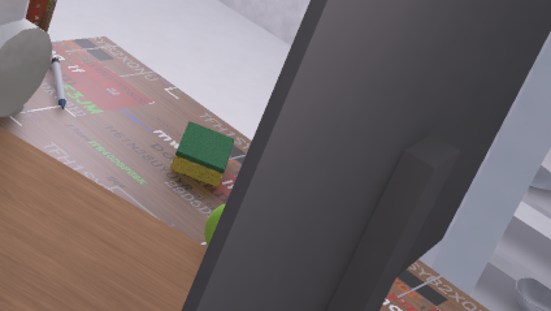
Which is the far one, the monitor near x=351, y=195 or the sponge near x=203, y=154? Format: JSON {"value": "sponge"}
The spot at pixel x=222, y=160 is less than 300 centimeters from camera, true? Format: JSON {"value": true}
what is distance of the spot at pixel x=156, y=281 to the camera
[centimetres] Format: JSON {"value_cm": 108.7}
Report the depth value at the spot at pixel x=269, y=160. [centimetres] Format: JSON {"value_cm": 59.6}
Distance of the spot at pixel x=530, y=0 relative to the sponge near x=203, y=154? [centimetres] Format: JSON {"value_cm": 47.5}
how far away is the spot at pixel x=365, y=242 from the camera in this shot
[centimetres] Format: JSON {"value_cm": 86.1}
